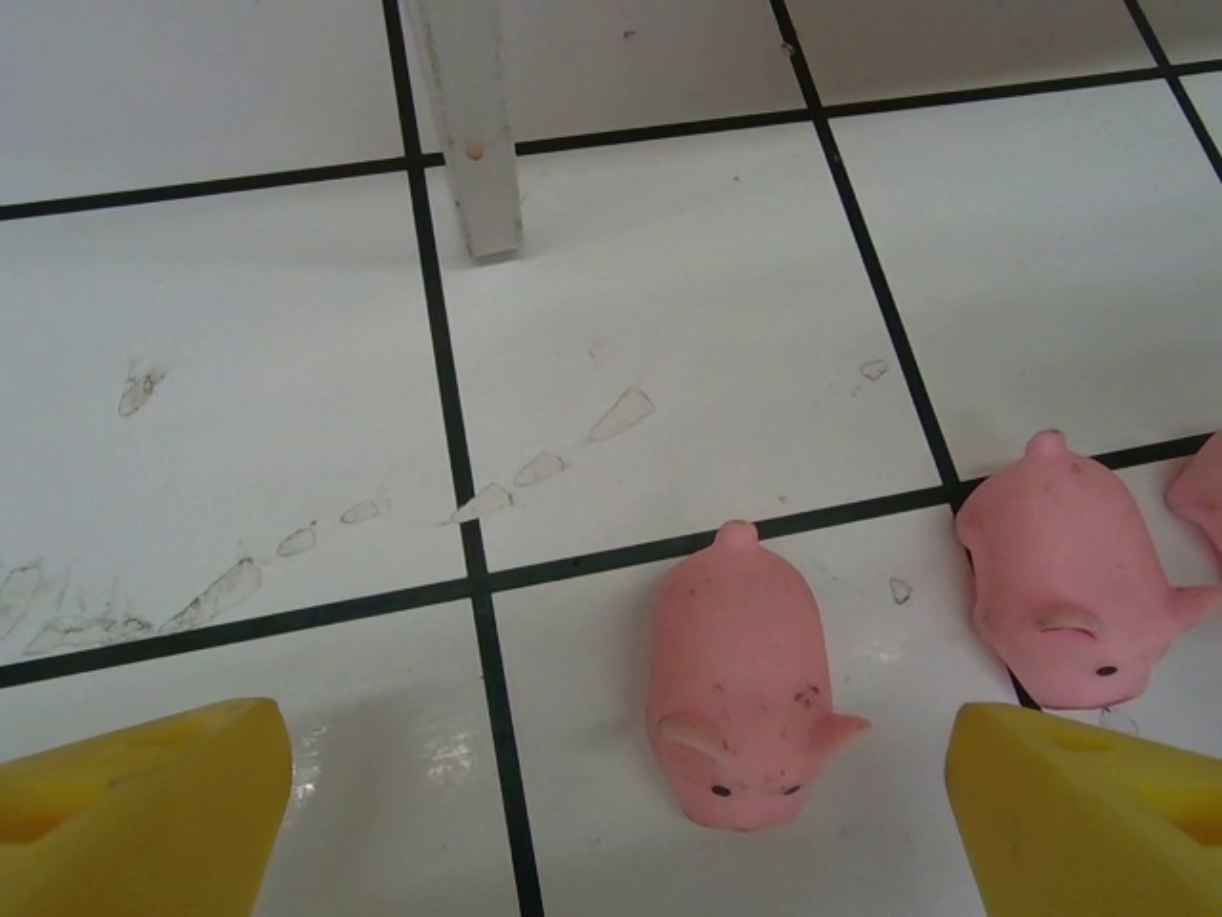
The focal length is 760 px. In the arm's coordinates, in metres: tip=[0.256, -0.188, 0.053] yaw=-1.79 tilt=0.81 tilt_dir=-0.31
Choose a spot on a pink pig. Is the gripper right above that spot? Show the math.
Pink pig: pixel (736, 679)
Spot straight below the gripper: (591, 736)
Error right in the image ≈ 0.021 m
Error up in the image ≈ 0.009 m
Image right, in the arm's axes = (cos(yaw), sin(yaw)) = (cos(-1.79), sin(-1.79)) = (-0.217, -0.976)
Image up, in the arm's axes = (-sin(yaw), cos(yaw)) = (0.976, -0.217)
Move = error right × image right + error up × image up = 0.021 × (-0.217, -0.976) + 0.009 × (0.976, -0.217) = (0.004, -0.022) m
New position = tip + move = (0.256, -0.188) + (0.004, -0.022) = (0.260, -0.210) m
Length of the move = √(0.004² + (-0.022)²) = 0.022 m
Lined up (within 0.02 m)? 0.022 ≥ 0.02, so no
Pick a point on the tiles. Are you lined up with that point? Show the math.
Tiles: pixel (231, 442)
Spot straight below the gripper: (591, 736)
Error right in the image ≈ -0.074 m
Error up in the image ≈ 0.055 m
Image right, in the arm's axes = (cos(yaw), sin(yaw)) = (cos(-1.79), sin(-1.79)) = (-0.217, -0.976)
Image up, in the arm's axes = (-sin(yaw), cos(yaw)) = (0.976, -0.217)
Move = error right × image right + error up × image up = -0.074 × (-0.217, -0.976) + 0.055 × (0.976, -0.217) = (0.070, 0.060) m
New position = tip + move = (0.256, -0.188) + (0.070, 0.060) = (0.326, -0.128) m
Length of the move = √(0.070² + 0.060²) = 0.092 m
Lined up (within 0.02 m)? 0.092 ≥ 0.02, so no
